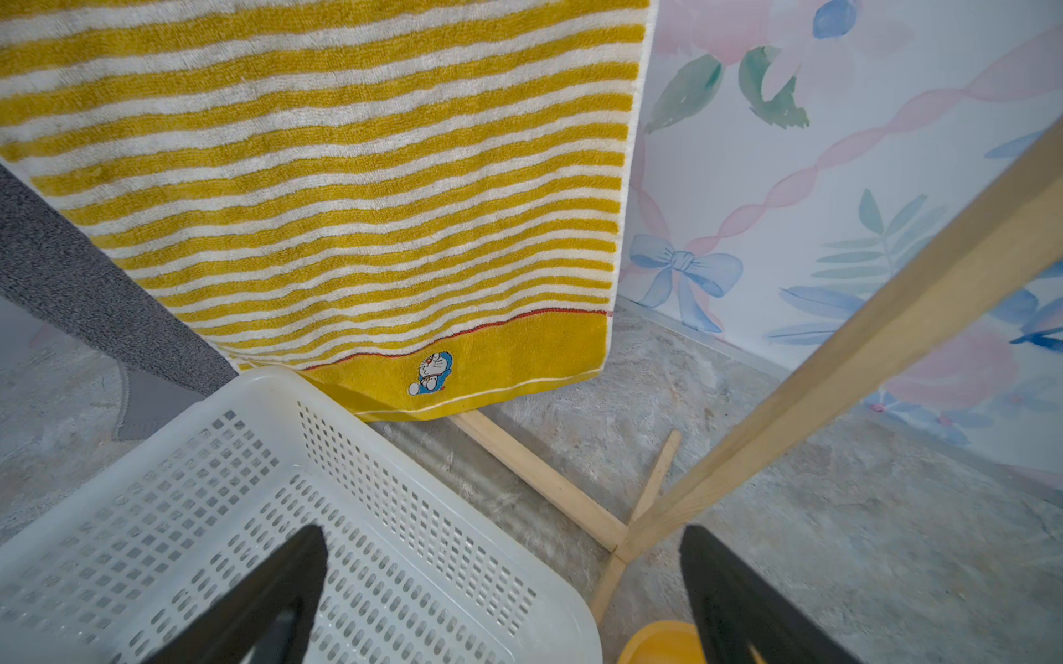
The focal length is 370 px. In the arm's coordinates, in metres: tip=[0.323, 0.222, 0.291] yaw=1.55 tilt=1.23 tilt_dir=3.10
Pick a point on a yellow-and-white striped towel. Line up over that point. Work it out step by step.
Yellow-and-white striped towel: at (345, 172)
Going straight down, the gripper lands at: (489, 662)
Gap right in the image ≈ -0.099 m
Gap up in the image ≈ 0.188 m
Image right, in the arm's axes = (cos(yaw), sin(yaw)) = (cos(1.55), sin(1.55)) = (0.021, 1.000)
Image up, in the arm's axes = (-sin(yaw), cos(yaw)) = (-1.000, 0.021)
Move = gap right × image right + gap up × image up = -0.099 × (0.021, 1.000) + 0.188 × (-1.000, 0.021) = (-0.190, -0.095) m
New position = tip + move = (0.323, 0.222) + (-0.190, -0.095) = (0.133, 0.127) m
Distance to move = √((-0.190)² + (-0.095)²) = 0.212 m
Already lined up (within 0.02 m)? 0.212 ≥ 0.02, so no
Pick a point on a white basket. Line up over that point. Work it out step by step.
White basket: at (258, 377)
Going straight down, the gripper lands at: (489, 662)
Gap right in the image ≈ -0.212 m
Gap up in the image ≈ 0.169 m
Image right, in the arm's axes = (cos(yaw), sin(yaw)) = (cos(1.55), sin(1.55)) = (0.021, 1.000)
Image up, in the arm's axes = (-sin(yaw), cos(yaw)) = (-1.000, 0.021)
Move = gap right × image right + gap up × image up = -0.212 × (0.021, 1.000) + 0.169 × (-1.000, 0.021) = (-0.173, -0.208) m
New position = tip + move = (0.323, 0.222) + (-0.173, -0.208) = (0.150, 0.014) m
Distance to move = √((-0.173)² + (-0.208)²) = 0.271 m
Already lined up (within 0.02 m)? 0.271 ≥ 0.02, so no
